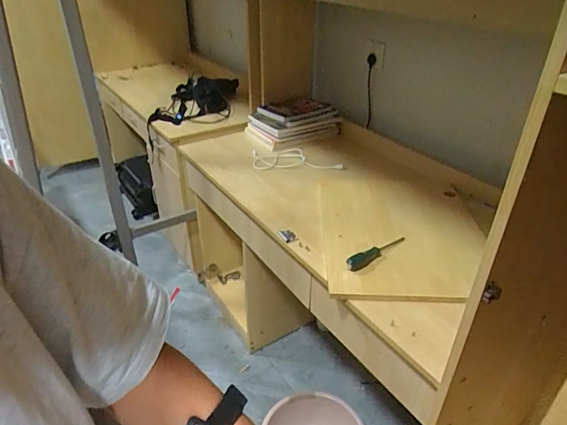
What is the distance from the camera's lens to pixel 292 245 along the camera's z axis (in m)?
1.002

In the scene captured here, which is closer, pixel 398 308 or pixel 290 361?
pixel 398 308

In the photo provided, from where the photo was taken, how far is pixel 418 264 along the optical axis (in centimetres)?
92.2

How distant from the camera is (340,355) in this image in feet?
5.257

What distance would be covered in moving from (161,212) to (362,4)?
1.260 meters

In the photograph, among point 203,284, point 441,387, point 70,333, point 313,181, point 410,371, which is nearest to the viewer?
point 70,333

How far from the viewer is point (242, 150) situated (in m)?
1.457

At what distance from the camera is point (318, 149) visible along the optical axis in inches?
57.92

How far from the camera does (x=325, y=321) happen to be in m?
0.982

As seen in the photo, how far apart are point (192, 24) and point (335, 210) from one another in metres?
1.771

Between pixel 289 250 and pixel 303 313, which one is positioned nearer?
pixel 289 250

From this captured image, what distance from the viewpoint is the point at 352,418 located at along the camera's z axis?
1.250m

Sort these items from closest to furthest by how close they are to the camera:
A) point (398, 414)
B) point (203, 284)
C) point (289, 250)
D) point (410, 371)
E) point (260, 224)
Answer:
point (410, 371) → point (289, 250) → point (260, 224) → point (398, 414) → point (203, 284)

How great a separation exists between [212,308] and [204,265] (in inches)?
7.39

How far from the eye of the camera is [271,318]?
5.158ft

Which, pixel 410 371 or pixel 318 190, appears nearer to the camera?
pixel 410 371

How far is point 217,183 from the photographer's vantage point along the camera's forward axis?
50.71 inches

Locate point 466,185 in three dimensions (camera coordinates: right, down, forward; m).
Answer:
(0.539, -0.079, 1.220)

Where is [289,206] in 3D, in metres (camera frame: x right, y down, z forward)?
(0.015, -0.015, 1.137)

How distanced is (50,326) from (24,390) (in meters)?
0.050

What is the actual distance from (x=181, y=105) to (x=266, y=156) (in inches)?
25.85

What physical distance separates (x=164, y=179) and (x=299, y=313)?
2.739ft

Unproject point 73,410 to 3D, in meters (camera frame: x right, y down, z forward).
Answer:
(-0.139, 0.131, 0.274)
